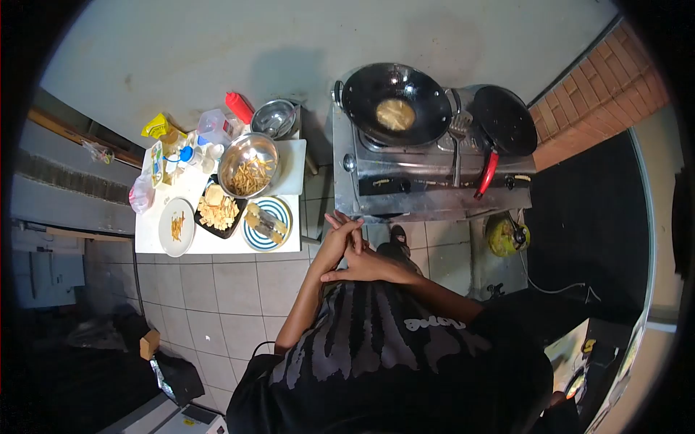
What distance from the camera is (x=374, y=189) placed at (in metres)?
0.675

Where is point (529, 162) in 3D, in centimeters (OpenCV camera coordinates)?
(67.5, -23.4, 61.8)

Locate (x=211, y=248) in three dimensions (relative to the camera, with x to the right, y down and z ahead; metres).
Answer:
(-0.555, 0.097, 0.758)

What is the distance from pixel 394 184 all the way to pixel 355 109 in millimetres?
257

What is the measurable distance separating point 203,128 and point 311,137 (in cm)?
76.2

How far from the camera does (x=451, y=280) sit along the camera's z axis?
4.690 feet

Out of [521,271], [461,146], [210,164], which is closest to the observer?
[461,146]

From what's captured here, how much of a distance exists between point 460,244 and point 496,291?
455mm

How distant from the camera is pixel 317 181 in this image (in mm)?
1552

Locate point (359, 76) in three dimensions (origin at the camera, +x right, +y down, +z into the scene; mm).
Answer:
(25, -442, 561)

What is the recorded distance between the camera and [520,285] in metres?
1.298

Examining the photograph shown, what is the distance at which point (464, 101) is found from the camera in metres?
0.680

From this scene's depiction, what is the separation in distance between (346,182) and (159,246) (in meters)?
0.910

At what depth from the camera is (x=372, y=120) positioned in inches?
24.23

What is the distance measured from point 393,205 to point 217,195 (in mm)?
670

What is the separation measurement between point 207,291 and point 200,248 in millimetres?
1038

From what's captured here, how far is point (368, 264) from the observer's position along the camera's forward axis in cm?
42.0

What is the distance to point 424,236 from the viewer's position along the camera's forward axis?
58.94 inches

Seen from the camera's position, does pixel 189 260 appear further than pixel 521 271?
Yes

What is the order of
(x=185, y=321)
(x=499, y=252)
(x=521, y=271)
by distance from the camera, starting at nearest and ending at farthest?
(x=499, y=252) < (x=521, y=271) < (x=185, y=321)

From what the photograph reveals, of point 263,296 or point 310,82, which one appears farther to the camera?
point 263,296

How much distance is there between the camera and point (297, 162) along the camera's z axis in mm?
700

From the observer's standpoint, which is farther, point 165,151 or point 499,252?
point 499,252
